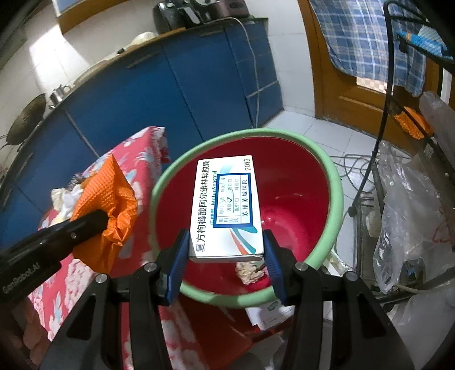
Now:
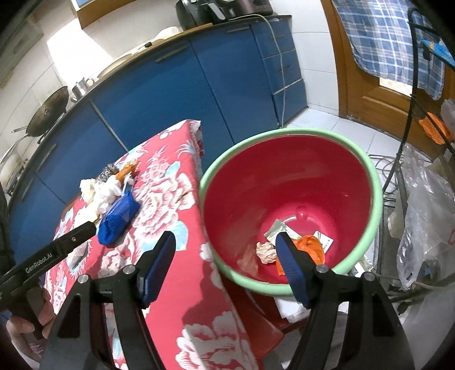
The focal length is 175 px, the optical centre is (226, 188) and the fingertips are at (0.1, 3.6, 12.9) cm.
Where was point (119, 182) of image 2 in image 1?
[83, 191]
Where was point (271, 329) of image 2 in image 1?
[239, 336]
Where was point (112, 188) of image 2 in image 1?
[77, 197]
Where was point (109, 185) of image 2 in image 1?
[75, 194]
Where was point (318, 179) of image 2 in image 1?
[283, 182]
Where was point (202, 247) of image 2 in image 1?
[144, 256]
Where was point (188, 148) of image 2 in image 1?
[145, 156]
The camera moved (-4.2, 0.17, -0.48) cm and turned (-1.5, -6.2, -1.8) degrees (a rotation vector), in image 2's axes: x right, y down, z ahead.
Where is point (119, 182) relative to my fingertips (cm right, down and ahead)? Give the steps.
Same point in image 1: (83, 191)
Lens distortion: too large to triangulate
Estimated depth: about 28.6 cm
Right of the camera: about -20.3 cm
Down from the camera: about -1.1 cm
Offset = (right, down, depth) - fingertips = (-20.3, -1.1, 28.6) - (0.1, 3.6, 12.9) = (-20.4, -4.7, 15.7) cm
Between the fingers? no
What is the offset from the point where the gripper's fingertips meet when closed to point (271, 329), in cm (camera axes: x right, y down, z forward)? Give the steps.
Same point in image 1: (239, 336)
Lens distortion: too large to triangulate
Estimated depth: about 22.2 cm
Right of the camera: about 7.7 cm
Down from the camera: about 24.3 cm
Offset = (right, down, depth) - fingertips = (7.7, 24.3, 22.2) - (0.1, 3.6, 12.9) = (7.6, 20.7, 9.3) cm
Between the fingers? no
